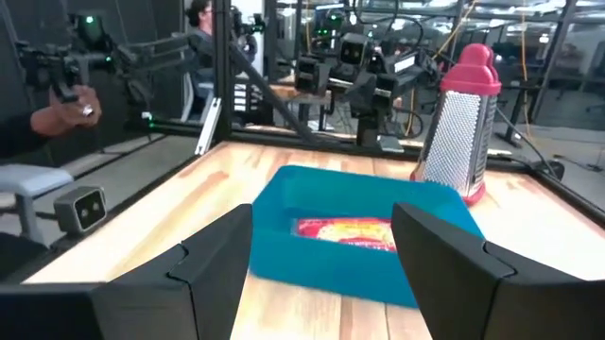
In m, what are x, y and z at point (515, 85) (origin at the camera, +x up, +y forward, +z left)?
(1.129, 4.175, -2.936)

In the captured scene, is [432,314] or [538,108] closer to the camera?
[432,314]

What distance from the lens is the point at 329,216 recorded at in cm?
46.7

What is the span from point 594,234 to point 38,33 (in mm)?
3055

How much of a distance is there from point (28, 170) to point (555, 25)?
5420mm

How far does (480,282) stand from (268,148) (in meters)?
0.699

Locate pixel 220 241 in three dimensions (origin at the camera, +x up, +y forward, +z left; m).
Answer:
(-0.018, 0.075, 0.020)

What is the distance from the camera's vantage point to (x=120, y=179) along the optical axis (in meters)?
2.302

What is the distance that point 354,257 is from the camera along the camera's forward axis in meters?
0.297

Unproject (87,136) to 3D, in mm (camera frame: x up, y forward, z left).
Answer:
(270, 2628, 1847)

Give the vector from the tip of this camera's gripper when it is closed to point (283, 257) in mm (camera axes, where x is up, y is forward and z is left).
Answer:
(-72, 203, 29)

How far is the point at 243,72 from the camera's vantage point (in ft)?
2.426

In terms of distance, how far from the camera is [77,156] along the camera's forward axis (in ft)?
8.392

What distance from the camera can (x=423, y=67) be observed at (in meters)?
0.789

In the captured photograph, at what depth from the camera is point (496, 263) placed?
0.063 metres

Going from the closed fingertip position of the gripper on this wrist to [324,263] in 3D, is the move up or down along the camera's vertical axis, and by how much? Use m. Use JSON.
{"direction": "down", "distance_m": 0.077}

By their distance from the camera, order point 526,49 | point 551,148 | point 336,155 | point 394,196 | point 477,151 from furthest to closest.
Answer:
point 526,49 > point 551,148 > point 336,155 > point 477,151 > point 394,196

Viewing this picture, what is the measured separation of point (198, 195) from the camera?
505 mm

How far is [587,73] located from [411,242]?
5527 mm

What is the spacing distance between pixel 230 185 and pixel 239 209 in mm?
458

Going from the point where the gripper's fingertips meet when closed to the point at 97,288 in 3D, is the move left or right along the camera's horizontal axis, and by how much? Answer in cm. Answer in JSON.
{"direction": "left", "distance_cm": 3.4}

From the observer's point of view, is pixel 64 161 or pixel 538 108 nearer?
pixel 64 161

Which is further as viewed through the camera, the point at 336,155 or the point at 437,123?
the point at 336,155

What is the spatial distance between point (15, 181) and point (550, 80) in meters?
5.427

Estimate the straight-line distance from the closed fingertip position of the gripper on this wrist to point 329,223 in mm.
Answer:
314

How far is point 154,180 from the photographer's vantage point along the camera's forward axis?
0.536m

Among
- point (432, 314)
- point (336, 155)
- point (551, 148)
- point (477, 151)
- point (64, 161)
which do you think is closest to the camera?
point (432, 314)
